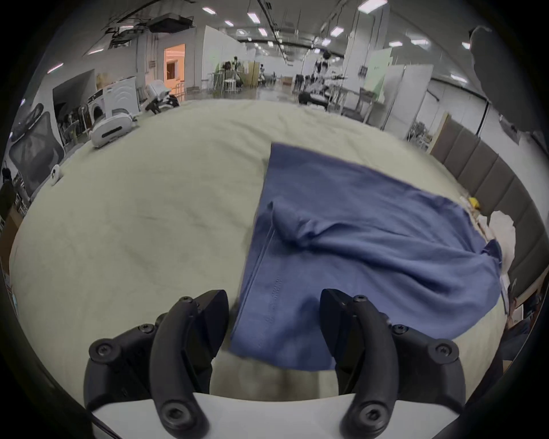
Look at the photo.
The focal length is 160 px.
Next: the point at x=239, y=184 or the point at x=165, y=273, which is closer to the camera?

Going with the point at x=165, y=273.

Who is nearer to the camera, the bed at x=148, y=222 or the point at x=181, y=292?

The point at x=181, y=292 is closest.

